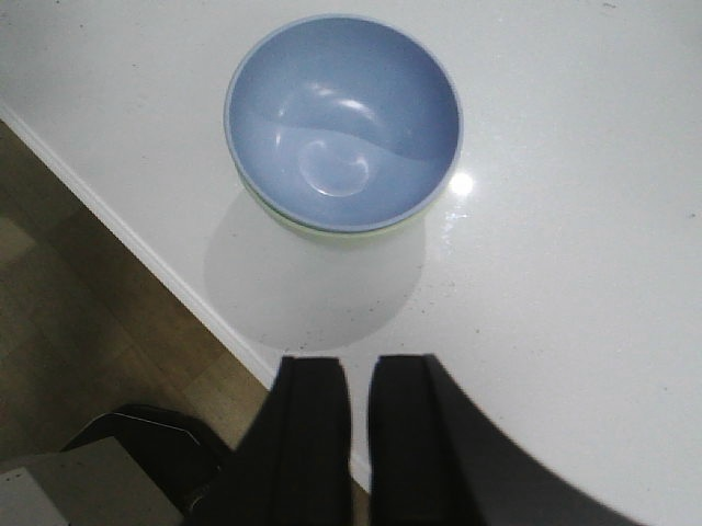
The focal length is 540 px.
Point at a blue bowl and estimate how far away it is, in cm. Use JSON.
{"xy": [342, 119], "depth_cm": 37.3}
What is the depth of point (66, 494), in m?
0.671
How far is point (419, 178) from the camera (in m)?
0.342
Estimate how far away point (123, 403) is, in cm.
110.4
